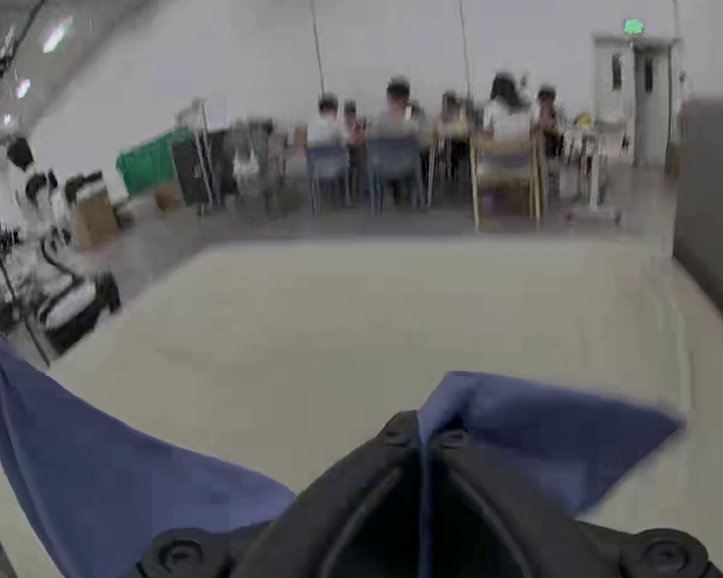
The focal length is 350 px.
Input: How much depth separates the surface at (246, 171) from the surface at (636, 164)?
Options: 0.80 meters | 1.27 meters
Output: 0.80 meters
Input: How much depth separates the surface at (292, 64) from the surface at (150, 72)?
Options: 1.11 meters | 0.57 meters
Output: 1.11 meters
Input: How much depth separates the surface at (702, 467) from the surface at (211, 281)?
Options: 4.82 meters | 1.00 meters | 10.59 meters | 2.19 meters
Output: 1.00 meters
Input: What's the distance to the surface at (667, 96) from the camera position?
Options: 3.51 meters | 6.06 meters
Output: 3.51 meters
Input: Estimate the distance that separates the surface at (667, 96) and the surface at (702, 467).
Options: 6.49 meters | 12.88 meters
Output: 6.49 meters
